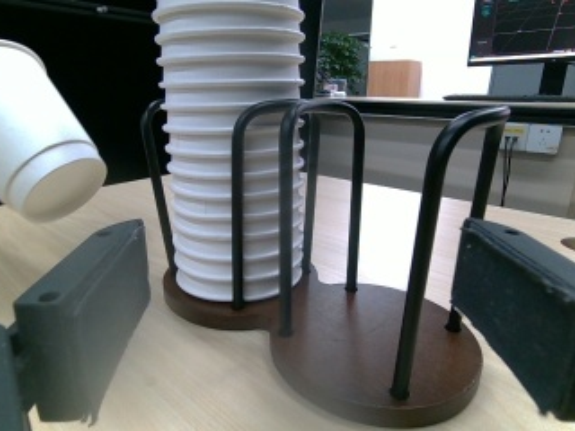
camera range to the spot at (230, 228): 22 centimeters
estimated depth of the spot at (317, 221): 42 centimeters
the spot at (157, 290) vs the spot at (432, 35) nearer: The spot at (157, 290)
